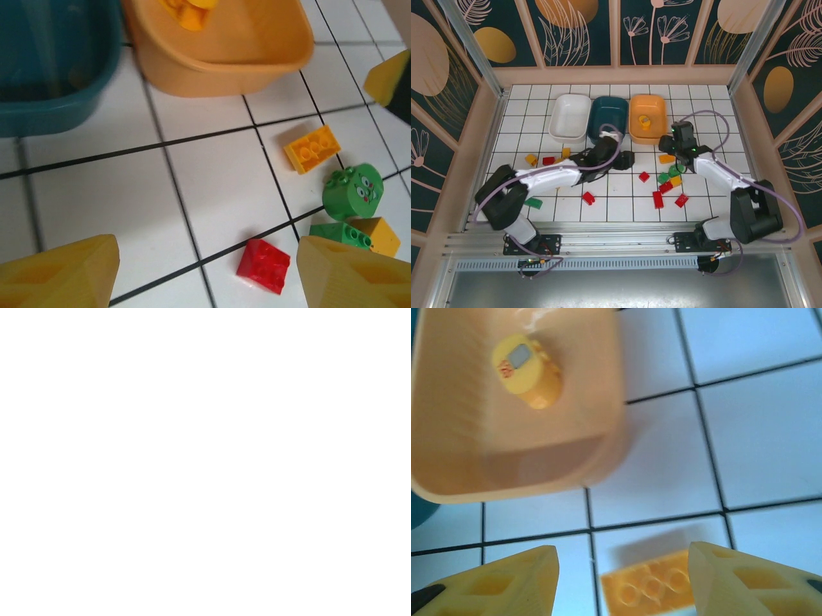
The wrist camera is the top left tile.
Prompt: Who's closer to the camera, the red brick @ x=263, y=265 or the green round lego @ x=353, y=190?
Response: the red brick

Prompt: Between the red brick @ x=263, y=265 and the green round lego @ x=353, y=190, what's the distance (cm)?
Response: roughly 11.9 cm

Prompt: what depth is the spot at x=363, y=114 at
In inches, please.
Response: roughly 13.4 in

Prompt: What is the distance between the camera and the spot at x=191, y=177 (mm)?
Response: roughly 216 mm

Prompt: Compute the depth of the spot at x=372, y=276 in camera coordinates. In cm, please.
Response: roughly 6.9 cm

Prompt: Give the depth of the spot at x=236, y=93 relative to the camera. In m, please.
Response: roughly 0.249 m

